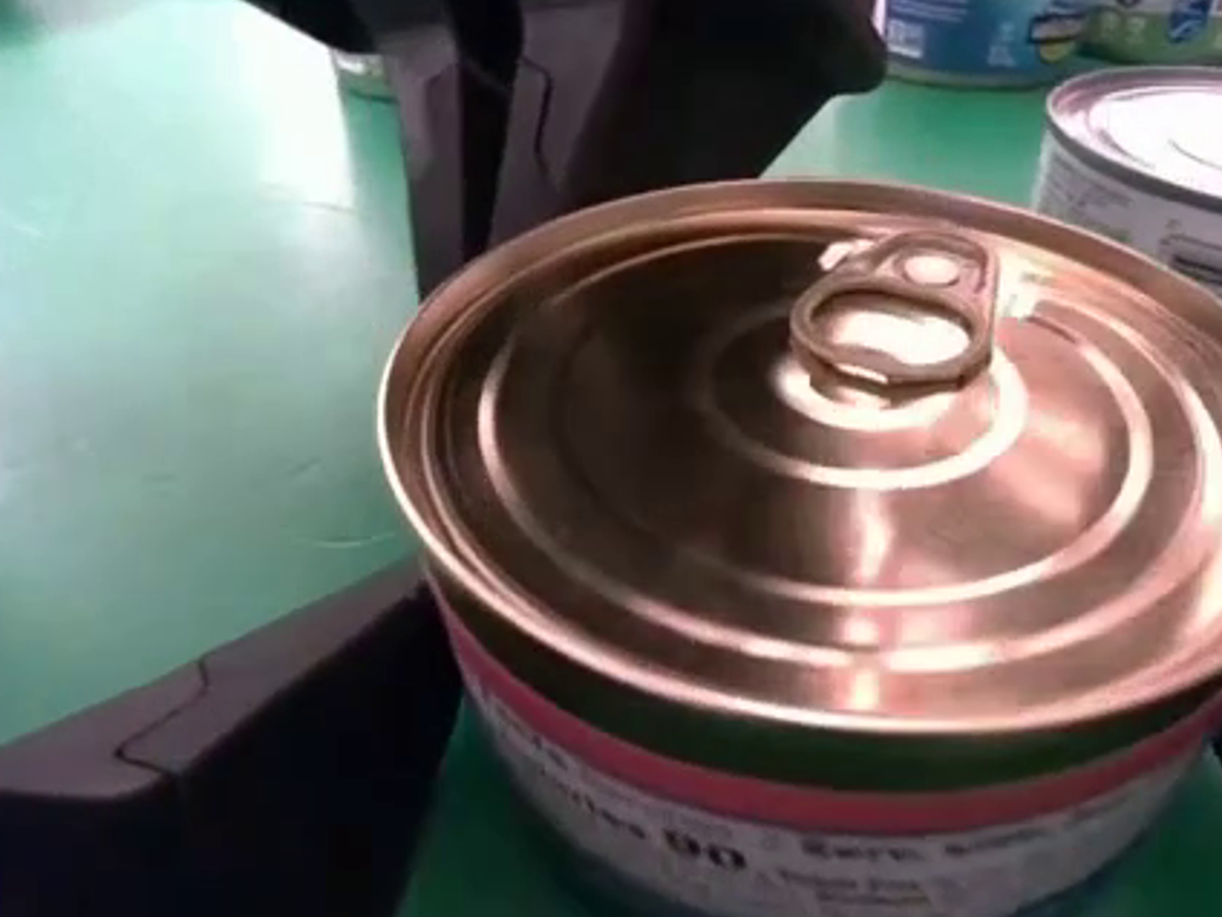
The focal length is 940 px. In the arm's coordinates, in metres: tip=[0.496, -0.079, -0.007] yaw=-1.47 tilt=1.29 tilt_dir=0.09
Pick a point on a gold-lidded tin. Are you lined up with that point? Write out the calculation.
Gold-lidded tin: at (863, 465)
Going straight down, the gripper lands at: (834, 592)
Gap right in the picture ≈ -0.001 m
Gap up in the picture ≈ -0.012 m (as if seen from straight overhead; perspective puts the point's pixel above the landing spot)
Picture right, in the arm's axes = (cos(yaw), sin(yaw)) = (cos(-1.47), sin(-1.47)) = (0.101, -0.995)
Picture up, in the arm's axes = (-sin(yaw), cos(yaw)) = (0.995, 0.101)
Move = gap right * picture right + gap up * picture up = -0.001 * (0.101, -0.995) + (-0.012) * (0.995, 0.101) = (-0.012, 0.000) m
New position = tip + move = (0.496, -0.079) + (-0.012, 0.000) = (0.484, -0.079) m
Length of the move = sqrt((-0.012)^2 + 0.000^2) = 0.012 m
Lined up (within 0.02 m)? 0.012 < 0.02, so yes
